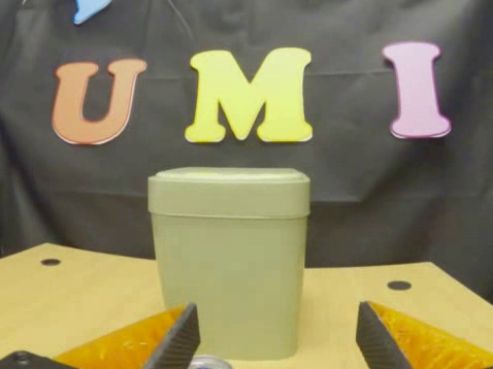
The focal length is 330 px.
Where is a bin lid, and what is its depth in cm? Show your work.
Pixel: (191, 192)
Edges: (148, 191), (308, 193)
Apparent span = sqrt((308 - 148)**2 + (193 - 191)**2) = 160 px
Real span ~ 19.3 cm
Depth = focal length * real span / apparent span = 330 * 19.3 / 160 = 39.8 cm
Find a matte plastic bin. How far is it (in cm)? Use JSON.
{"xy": [227, 212], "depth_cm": 37.5}
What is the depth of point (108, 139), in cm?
86.0
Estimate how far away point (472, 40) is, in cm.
77.3
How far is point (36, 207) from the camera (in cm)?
84.6
